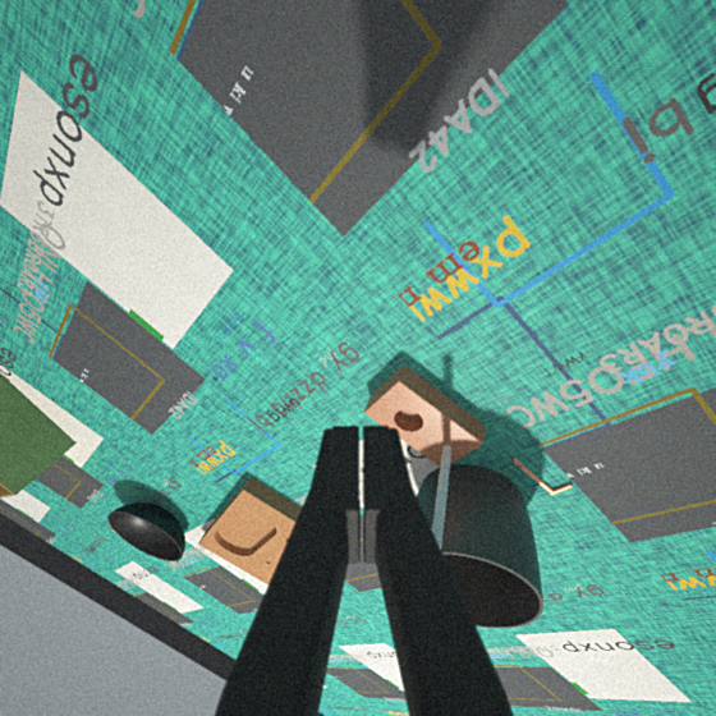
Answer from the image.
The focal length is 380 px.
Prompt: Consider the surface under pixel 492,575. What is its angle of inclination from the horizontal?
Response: ~87 degrees

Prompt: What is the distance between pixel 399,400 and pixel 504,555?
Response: ~99 mm

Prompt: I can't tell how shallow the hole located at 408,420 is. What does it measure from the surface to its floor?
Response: ~9 mm

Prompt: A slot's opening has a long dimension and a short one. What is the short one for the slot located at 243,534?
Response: ~46 mm

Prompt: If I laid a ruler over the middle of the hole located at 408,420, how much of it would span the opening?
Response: ~18 mm

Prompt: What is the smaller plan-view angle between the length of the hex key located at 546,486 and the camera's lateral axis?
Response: ~37 degrees

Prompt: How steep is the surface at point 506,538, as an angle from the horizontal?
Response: ~89 degrees

